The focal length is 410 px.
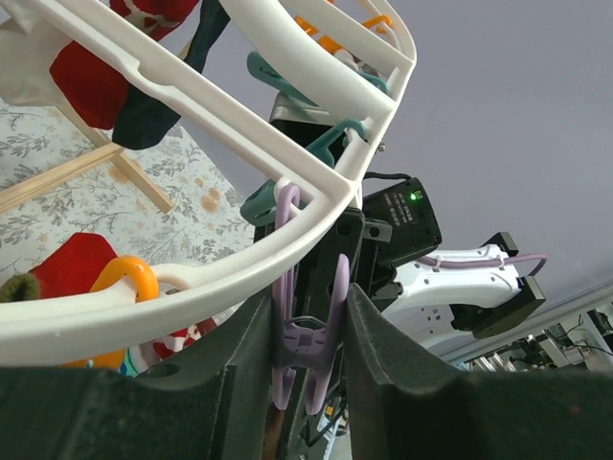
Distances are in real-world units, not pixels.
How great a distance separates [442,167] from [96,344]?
2.702 ft

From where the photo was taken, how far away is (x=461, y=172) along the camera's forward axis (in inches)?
32.33

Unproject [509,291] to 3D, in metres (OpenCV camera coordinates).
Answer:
(0.226, 0.069, 0.451)

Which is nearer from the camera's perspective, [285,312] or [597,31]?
[285,312]

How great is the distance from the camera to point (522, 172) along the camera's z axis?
2.572 feet

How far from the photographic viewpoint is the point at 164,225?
2.379 feet

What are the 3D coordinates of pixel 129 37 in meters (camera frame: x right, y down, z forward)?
(-0.056, -0.061, 0.131)

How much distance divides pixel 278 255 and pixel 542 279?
91.4 centimetres

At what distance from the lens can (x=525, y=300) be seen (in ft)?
1.487

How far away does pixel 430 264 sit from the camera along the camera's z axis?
41.5cm

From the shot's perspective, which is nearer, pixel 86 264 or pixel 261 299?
pixel 261 299

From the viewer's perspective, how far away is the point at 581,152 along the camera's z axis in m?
0.740

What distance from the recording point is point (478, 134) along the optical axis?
0.780 m

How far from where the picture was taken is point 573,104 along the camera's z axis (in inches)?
28.03

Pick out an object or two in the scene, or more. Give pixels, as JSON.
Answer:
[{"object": "white hanger", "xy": [195, 278]}]

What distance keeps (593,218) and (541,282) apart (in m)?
0.165

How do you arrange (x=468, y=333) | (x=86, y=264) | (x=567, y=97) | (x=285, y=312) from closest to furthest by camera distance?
1. (x=285, y=312)
2. (x=86, y=264)
3. (x=468, y=333)
4. (x=567, y=97)

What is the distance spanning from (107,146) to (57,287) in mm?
358
